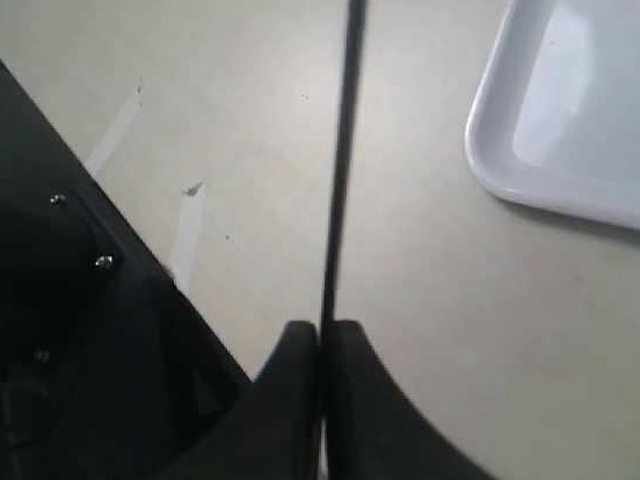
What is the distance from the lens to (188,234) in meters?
0.347

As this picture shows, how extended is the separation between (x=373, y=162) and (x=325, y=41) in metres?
0.088

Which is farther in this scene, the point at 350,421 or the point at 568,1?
the point at 568,1

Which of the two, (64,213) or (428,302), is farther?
(64,213)

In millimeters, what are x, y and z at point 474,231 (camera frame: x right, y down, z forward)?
(68, -4, 252)

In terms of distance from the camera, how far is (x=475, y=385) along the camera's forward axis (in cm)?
23.7

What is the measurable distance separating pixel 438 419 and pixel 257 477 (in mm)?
190

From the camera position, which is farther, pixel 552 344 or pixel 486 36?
pixel 486 36

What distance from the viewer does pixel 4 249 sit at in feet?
1.004

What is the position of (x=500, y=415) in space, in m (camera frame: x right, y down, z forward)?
(0.071, 0.069, 0.230)

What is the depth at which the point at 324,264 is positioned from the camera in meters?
0.290

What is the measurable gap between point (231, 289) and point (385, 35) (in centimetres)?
16.2

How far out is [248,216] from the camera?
1.068ft

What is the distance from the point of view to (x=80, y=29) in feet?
1.565

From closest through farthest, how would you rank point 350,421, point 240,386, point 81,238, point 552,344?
point 350,421
point 552,344
point 240,386
point 81,238

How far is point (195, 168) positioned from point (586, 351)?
243mm

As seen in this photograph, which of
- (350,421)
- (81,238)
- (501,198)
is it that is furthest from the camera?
(81,238)

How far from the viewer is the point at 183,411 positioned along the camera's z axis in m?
0.321

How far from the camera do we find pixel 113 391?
0.335 meters

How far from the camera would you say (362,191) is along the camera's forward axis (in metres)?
0.288

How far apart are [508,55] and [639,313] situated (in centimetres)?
12.4

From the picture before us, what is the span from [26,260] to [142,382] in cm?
9.2

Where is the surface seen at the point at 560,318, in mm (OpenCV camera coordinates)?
(94, 30, 225)
